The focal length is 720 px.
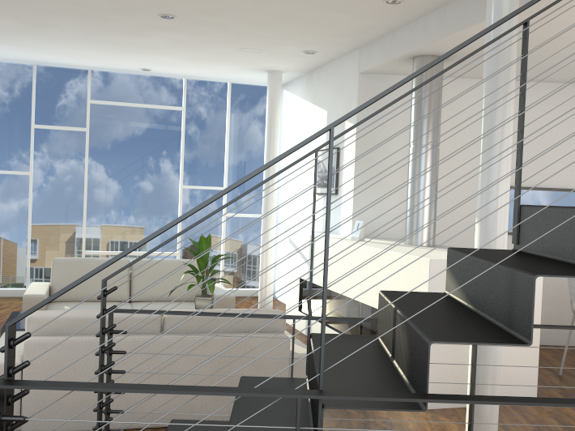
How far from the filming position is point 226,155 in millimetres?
8107

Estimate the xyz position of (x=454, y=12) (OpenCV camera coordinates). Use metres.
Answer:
(1.03, -1.24, 4.38)

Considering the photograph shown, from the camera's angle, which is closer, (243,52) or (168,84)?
(243,52)

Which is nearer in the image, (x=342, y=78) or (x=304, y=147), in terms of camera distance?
(x=342, y=78)

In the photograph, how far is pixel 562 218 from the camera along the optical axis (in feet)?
7.06

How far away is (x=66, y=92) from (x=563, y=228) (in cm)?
647

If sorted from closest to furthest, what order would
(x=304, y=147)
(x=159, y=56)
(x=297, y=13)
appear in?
(x=297, y=13), (x=159, y=56), (x=304, y=147)

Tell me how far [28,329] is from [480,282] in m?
2.24

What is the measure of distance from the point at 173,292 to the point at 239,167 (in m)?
2.41

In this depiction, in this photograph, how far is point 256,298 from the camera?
806 centimetres

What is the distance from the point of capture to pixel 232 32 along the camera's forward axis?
218 inches

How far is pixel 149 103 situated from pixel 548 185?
168 inches

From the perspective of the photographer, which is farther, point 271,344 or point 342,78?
point 342,78

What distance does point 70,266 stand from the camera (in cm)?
602

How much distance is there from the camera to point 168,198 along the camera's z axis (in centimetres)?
797

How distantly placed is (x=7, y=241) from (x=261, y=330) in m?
4.71

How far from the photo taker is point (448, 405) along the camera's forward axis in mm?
4031

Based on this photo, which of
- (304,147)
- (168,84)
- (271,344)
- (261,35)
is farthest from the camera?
(168,84)

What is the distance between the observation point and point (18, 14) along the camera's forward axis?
17.5ft

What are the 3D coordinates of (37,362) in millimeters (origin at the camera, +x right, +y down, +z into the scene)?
(-1156, 681, 3363)

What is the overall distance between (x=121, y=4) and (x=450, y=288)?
3.36 metres

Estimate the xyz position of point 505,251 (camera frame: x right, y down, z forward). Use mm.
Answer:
(764, 126, 2491)

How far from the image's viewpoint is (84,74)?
25.2 ft
